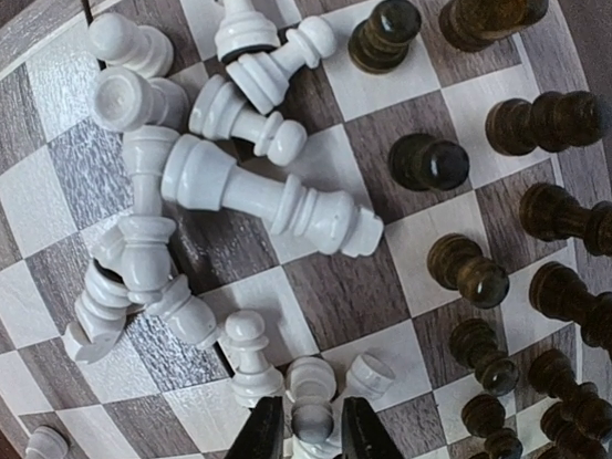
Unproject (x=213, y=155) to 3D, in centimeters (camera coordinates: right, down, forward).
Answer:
(-2.2, -1.7, 8.5)

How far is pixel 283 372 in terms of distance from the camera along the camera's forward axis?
0.370 ft

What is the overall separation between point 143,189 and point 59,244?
0.050 metres

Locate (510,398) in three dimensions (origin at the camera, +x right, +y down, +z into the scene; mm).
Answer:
(77, 64, 117)

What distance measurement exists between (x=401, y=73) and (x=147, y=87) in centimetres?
6.6

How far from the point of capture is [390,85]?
0.095m

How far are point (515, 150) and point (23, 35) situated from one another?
159mm

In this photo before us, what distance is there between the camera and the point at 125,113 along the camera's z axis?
68 millimetres

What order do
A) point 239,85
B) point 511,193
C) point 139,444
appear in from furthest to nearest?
point 139,444, point 511,193, point 239,85

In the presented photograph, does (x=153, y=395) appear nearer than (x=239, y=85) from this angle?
No

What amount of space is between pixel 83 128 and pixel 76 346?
0.066 metres

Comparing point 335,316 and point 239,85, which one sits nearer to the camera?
point 239,85

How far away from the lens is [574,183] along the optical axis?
0.331ft

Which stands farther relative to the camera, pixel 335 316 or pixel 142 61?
pixel 335 316

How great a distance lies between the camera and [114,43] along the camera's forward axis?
0.223ft

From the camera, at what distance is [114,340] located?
0.104 metres

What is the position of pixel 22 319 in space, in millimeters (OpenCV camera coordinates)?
(-108, 35, 112)

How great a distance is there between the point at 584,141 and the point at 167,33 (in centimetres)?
10.9

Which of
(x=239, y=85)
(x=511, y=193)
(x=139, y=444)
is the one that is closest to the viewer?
(x=239, y=85)

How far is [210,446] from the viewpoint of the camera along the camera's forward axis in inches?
4.77

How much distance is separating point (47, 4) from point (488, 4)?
0.131 meters

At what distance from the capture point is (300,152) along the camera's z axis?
98 mm

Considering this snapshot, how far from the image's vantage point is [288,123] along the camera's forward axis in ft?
0.287
